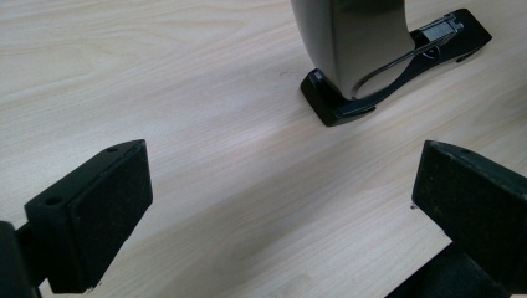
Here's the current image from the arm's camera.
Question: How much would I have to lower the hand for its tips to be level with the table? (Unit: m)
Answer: 0.076m

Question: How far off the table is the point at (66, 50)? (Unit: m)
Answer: 0.000m

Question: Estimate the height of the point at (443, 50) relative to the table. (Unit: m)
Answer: 0.016m

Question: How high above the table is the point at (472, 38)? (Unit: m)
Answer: 0.016m

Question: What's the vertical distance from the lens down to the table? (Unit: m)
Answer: 0.178m

